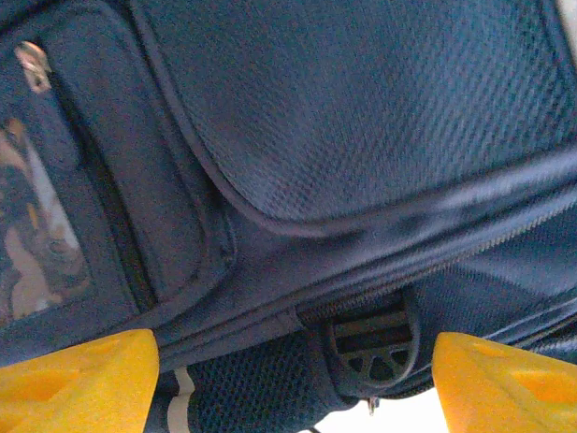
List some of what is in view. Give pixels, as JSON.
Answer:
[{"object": "black plastic buckle", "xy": [370, 343]}, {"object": "little clear window pocket", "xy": [34, 228]}]

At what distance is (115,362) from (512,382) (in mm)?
76

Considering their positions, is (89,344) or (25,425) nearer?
(25,425)

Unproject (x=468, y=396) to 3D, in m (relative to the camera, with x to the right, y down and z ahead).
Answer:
(0.038, 0.038, 0.078)

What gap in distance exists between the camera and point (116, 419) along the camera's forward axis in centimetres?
7.4

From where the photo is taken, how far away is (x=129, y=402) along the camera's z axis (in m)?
0.08

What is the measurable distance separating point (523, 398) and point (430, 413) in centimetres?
11.9

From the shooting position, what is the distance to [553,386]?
7.2cm

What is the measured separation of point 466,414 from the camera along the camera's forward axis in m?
0.08

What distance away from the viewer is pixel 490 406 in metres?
0.07

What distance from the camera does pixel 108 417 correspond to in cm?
7.1

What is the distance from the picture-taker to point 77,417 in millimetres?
61

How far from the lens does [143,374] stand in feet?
0.28

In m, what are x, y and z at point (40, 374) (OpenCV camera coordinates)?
(-0.048, 0.031, 0.071)

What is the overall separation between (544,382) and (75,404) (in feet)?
0.28

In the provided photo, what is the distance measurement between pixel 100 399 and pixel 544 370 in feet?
0.28
